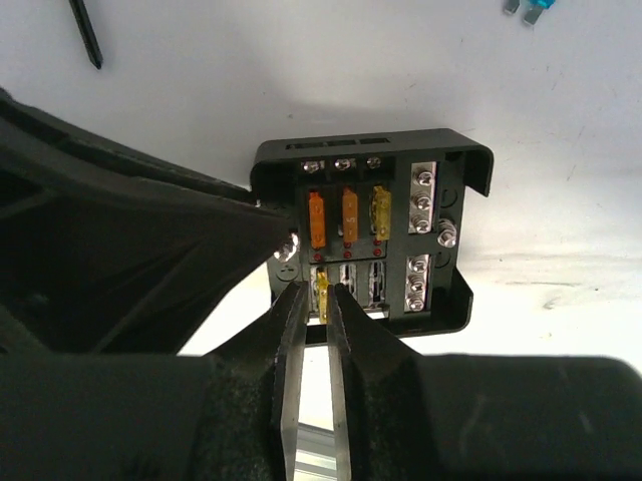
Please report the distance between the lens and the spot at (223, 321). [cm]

~21.1 cm.

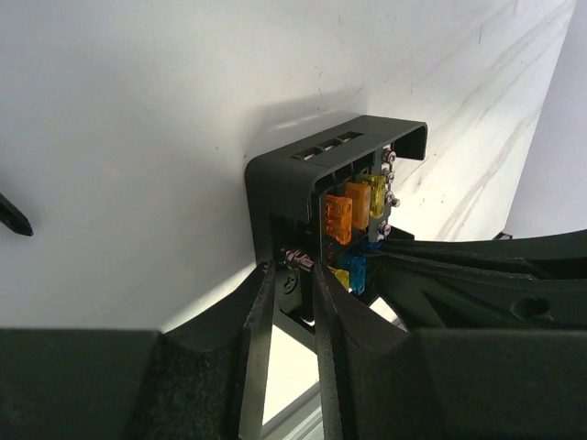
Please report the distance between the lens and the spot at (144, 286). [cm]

~12.1 cm.

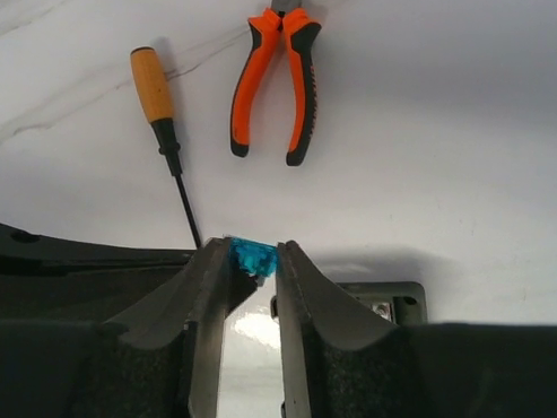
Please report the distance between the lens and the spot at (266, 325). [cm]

~31.5 cm.

